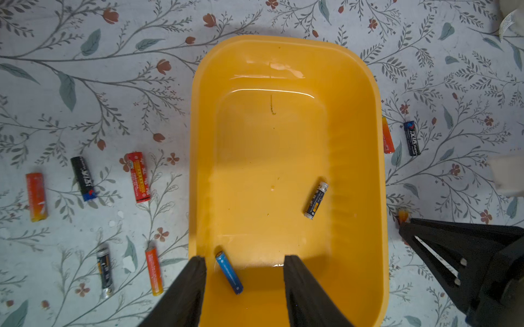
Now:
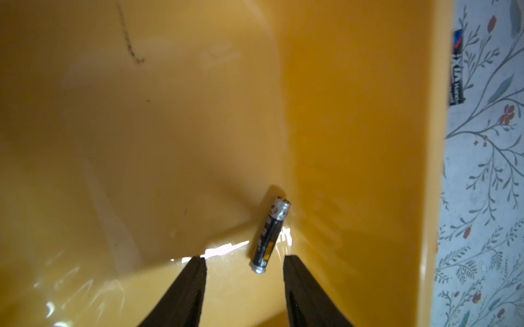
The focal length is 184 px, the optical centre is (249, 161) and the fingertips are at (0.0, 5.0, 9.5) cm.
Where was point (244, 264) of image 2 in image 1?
[302, 210]
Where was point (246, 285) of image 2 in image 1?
[301, 224]
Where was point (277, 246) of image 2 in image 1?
[320, 206]
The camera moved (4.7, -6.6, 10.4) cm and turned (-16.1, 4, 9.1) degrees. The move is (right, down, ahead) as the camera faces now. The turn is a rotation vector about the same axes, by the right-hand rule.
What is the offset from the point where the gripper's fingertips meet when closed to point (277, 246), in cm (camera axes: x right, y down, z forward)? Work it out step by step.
In image 1: (320, 206)
Lens distortion: small
With the camera's turn undone = (320, 206) rotated by (16.1, -4, -9.1) degrees = (306, 143)
Parallax in y = 143 − 246 = -103 px
Pixels from centre = 143 − 161 = -18 px
Depth = (focal length × move down − pixels from centre × move ahead) ÷ parallax = (184 × (-6.6) − (-18) × 10.4) ÷ (-103) = (-1214.4 − (-187.2)) ÷ (-103) = -1027.2 ÷ (-103) = 10.0 cm
Right of the camera ≈ 1.5 cm
Down from the camera ≈ 4.3 cm
Offset = (right, down, depth) − fingertips = (1.5, 4.3, 10.0) − (0.0, 5.0, 9.5) = (1.5, -0.7, 0.5) cm
Is that point where the fingertips would close? maybe
